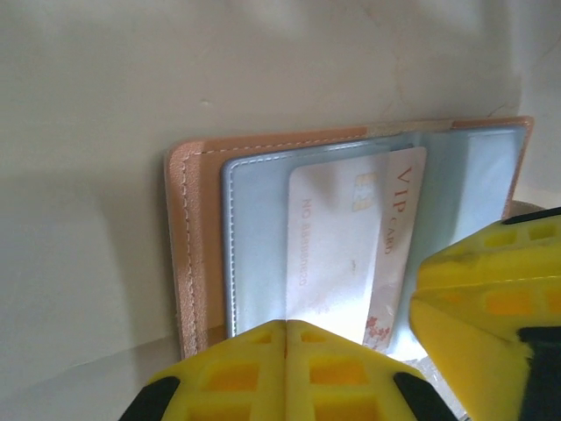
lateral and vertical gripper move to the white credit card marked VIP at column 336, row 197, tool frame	Right 0.015 meters / up 0.031 meters.
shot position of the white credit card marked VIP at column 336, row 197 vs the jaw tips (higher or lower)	Higher.
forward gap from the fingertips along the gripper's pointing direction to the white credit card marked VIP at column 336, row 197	0.025 meters.
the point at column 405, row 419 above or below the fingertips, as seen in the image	Below.
